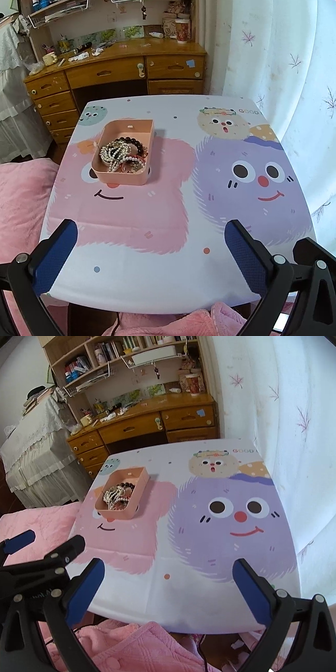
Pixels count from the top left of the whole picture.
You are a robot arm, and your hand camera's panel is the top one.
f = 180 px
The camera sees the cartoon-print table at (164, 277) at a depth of 27.3 centimetres.
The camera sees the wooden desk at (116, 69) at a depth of 86.3 centimetres.
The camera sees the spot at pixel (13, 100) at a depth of 79.9 centimetres.
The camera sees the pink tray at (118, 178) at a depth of 37.0 centimetres.
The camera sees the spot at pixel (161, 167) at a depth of 42.0 centimetres.
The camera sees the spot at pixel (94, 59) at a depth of 78.4 centimetres.
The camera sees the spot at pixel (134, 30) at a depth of 106.3 centimetres.
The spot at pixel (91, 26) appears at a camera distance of 96.8 centimetres.
